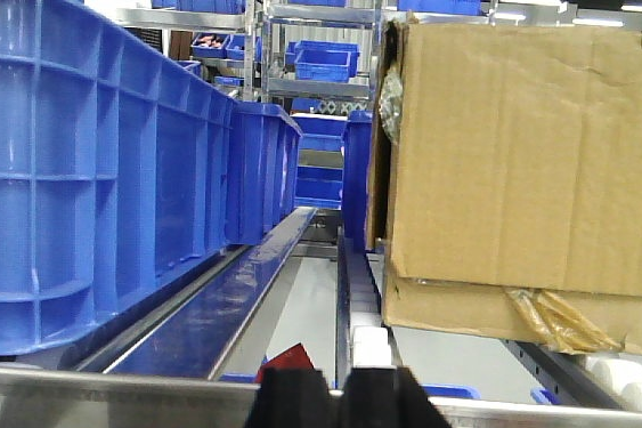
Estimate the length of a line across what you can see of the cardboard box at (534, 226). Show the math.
Actual span ≈ 18.6 cm
Opposite edges: (532, 340), (539, 27)
Apparent span = √((539 - 532)² + (340 - 27)²) = 313 px
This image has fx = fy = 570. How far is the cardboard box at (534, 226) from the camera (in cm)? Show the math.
Depth = focal length · actual span / apparent span = 570 · 18.6 / 313 = 33.9 cm
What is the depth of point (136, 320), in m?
0.356
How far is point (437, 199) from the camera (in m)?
0.350
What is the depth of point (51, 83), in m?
0.252
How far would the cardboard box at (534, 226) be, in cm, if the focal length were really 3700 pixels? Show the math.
Depth = focal length · actual span / apparent span = 3700 · 18.6 / 313 = 219.9 cm
